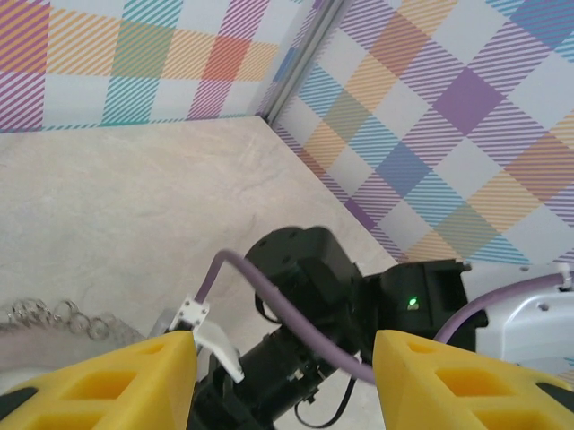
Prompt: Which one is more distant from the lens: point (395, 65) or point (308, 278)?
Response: Point (395, 65)

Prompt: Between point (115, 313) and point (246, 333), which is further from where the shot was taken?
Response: Point (246, 333)

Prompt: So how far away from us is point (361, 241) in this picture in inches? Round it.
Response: 28 in

